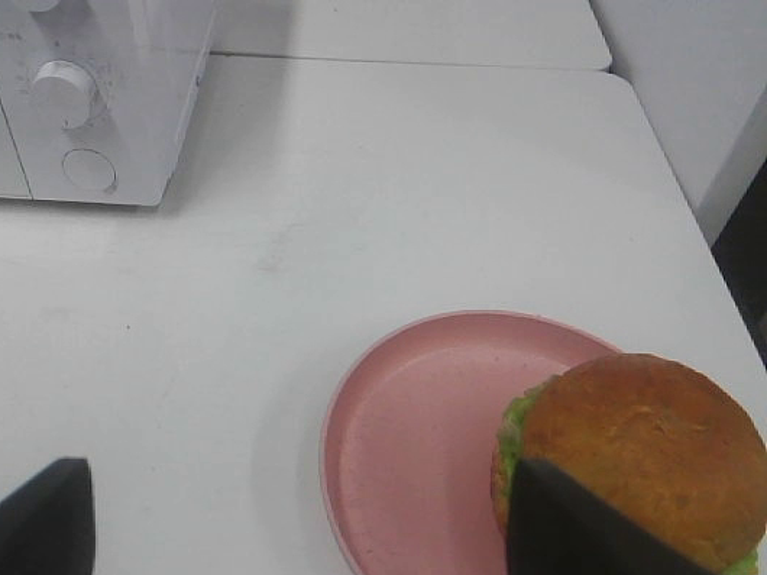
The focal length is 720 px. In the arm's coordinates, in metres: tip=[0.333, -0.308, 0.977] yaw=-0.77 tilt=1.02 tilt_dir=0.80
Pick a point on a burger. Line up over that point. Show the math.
Burger: at (636, 461)
Going straight down, the gripper lands: below the picture
Gap right in the picture ≈ 0.129 m
Gap up in the picture ≈ 0.075 m
Picture right, in the arm's axes = (cos(yaw), sin(yaw)) = (cos(-0.77), sin(-0.77)) = (0.718, -0.696)
Picture up, in the arm's axes = (-sin(yaw), cos(yaw)) = (0.696, 0.718)
Move = gap right × picture right + gap up × picture up = 0.129 × (0.718, -0.696) + 0.075 × (0.696, 0.718) = (0.145, -0.036) m
Goal = tip + move = (0.333, -0.308) + (0.145, -0.036) = (0.478, -0.344) m
Length of the move = √(0.145² + (-0.036)²) = 0.149 m
Lined up before moving (within 0.02 m)? 0.149 ≥ 0.02, so no
